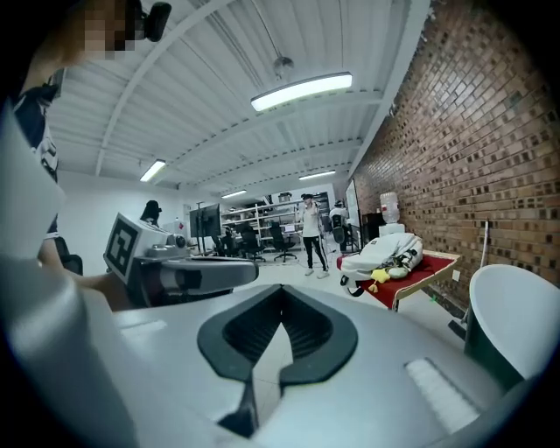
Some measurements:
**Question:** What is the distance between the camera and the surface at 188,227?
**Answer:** 11.4 ft

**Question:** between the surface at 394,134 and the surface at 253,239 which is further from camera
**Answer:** the surface at 253,239

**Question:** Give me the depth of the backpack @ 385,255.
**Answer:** 1.9 ft

